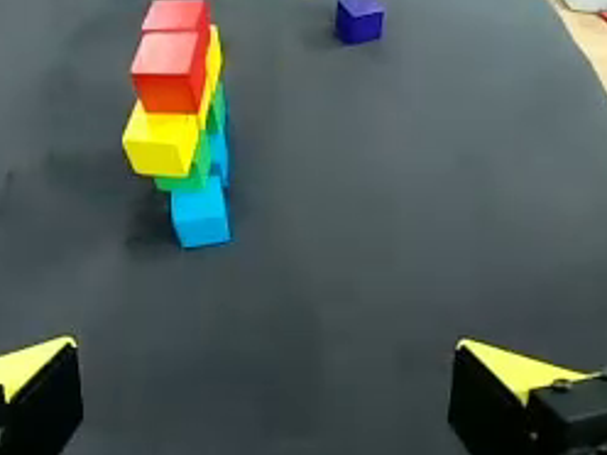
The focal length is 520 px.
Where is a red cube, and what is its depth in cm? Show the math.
Location: (172, 57)
Edge pixels: (171, 33), (171, 113)
Size in pixels = 113 - 33 = 80 px
Actual size ≈ 4.2 cm
Depth = focal length × actual size / size in pixels = 520 × 4.2 / 80 = 27.3 cm
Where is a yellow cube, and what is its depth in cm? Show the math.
Location: (160, 138)
Edge pixels: (123, 135), (194, 151)
Size in pixels = √((194 - 123)² + (151 - 135)²) = 73 px
Actual size ≈ 3.8 cm
Depth = focal length × actual size / size in pixels = 520 × 3.8 / 73 = 27.1 cm
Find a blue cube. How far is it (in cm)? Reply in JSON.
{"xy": [199, 211], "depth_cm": 29.6}
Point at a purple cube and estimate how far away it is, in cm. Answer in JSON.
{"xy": [363, 13], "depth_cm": 40.2}
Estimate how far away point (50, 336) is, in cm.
28.1
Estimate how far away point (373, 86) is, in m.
0.393
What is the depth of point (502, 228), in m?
0.310
